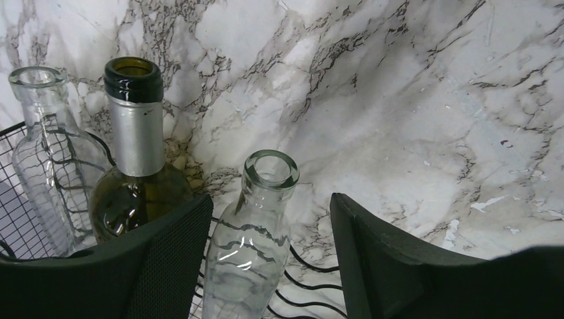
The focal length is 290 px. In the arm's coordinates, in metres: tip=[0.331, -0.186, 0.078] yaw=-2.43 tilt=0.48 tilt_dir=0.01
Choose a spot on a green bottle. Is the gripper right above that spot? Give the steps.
Green bottle: at (136, 160)
Where the gripper would land: (306, 144)
Gap right in the picture: about -0.089 m
Gap up in the picture: about 0.003 m
Picture right, in the arm's axes = (cos(yaw), sin(yaw)) = (cos(-2.43), sin(-2.43)) = (-0.757, -0.653)
Picture up, in the arm's axes = (-sin(yaw), cos(yaw)) = (0.653, -0.757)
Move = gap right * picture right + gap up * picture up = -0.089 * (-0.757, -0.653) + 0.003 * (0.653, -0.757) = (0.069, 0.056) m
Target = tip + move = (0.331, -0.186) + (0.069, 0.056) = (0.400, -0.130) m
Distance to move = sqrt(0.069^2 + 0.056^2) = 0.089 m
Lined up (within 0.02 m)? 0.089 >= 0.02, so no
